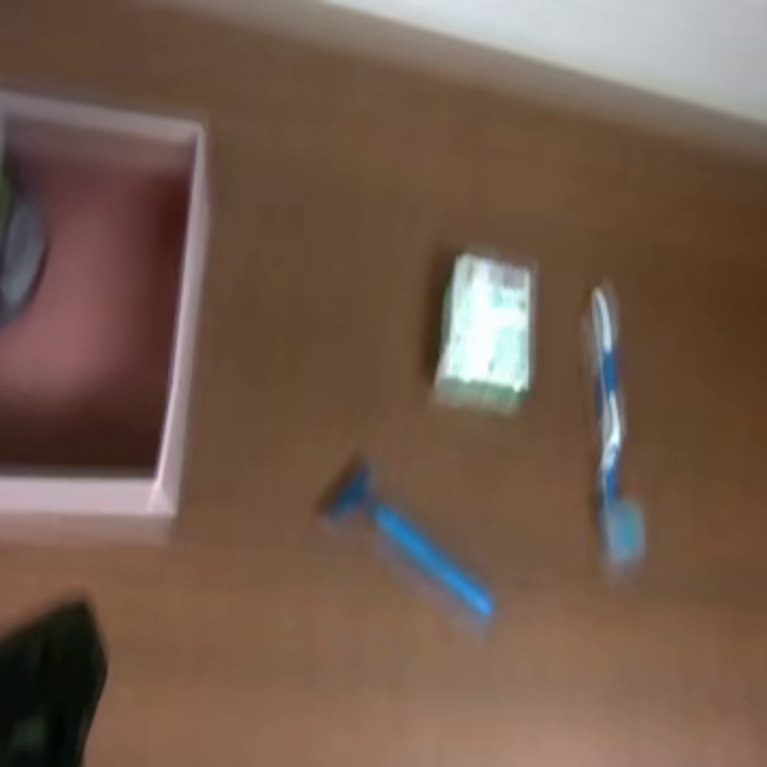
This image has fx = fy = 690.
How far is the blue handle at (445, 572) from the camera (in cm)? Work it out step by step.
True span ≈ 9.2 cm
Edges: (375, 510), (491, 613)
Apparent span = √((491 − 375)² + (613 − 510)²) = 155 px
Distance from the camera = focal length × true span / apparent span = 690 × 9.2 / 155 = 41.0 cm
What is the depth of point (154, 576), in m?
0.372
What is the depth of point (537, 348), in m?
0.487
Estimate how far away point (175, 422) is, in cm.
35.8
